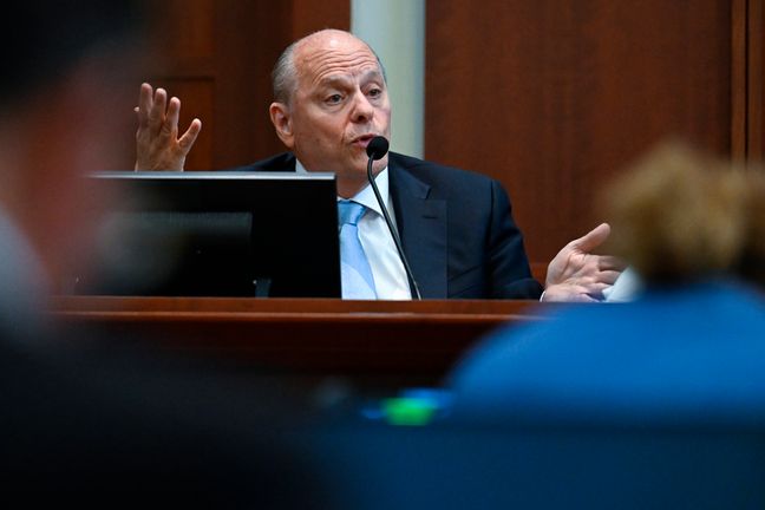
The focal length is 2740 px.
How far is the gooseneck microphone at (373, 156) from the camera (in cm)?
644.5
